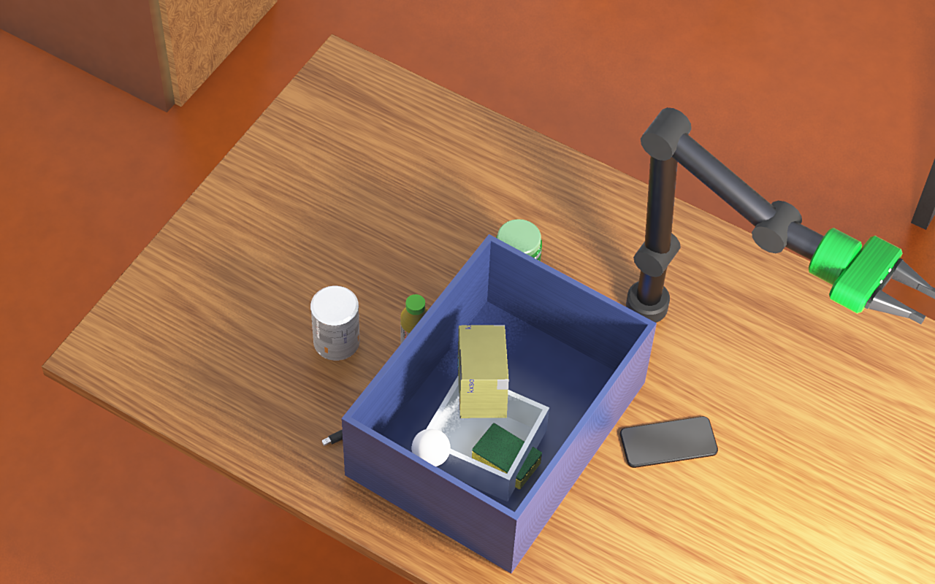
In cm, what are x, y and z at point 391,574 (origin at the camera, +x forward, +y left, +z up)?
(350.4, 14.3, -53.0)

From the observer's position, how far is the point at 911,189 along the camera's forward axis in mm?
4057

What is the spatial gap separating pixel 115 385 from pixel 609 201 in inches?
34.60

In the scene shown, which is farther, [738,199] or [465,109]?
[465,109]

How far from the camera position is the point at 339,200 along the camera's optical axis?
3146 mm

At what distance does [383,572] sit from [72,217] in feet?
3.49

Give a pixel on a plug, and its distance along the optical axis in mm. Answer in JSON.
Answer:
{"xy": [333, 438], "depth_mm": 2871}

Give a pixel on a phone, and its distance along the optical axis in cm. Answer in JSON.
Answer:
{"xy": [668, 442], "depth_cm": 288.7}

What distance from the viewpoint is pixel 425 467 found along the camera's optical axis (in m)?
2.67

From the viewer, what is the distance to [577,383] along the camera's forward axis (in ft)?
9.68

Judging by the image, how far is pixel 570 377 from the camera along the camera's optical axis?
9.697ft

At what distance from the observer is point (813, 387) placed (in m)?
2.96

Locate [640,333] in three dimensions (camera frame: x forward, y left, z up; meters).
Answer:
(2.846, -0.264, -0.064)

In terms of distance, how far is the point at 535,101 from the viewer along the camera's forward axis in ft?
13.69

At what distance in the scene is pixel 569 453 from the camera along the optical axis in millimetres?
2716

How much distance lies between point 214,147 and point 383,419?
1.39m

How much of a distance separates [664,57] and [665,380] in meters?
1.47

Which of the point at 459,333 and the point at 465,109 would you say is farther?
the point at 465,109

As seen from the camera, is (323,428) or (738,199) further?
(323,428)
